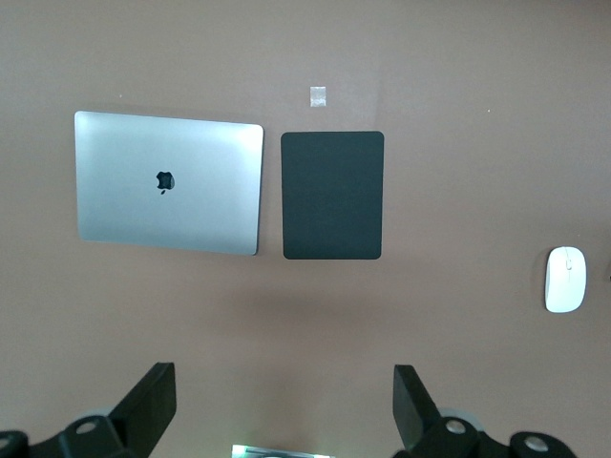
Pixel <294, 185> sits 601mm from the camera.
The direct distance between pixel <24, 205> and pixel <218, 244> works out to 341mm.
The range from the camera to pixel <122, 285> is 645mm.
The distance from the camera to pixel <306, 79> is 569mm.
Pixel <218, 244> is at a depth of 615mm.
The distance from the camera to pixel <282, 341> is 653mm.
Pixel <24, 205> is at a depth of 625mm.
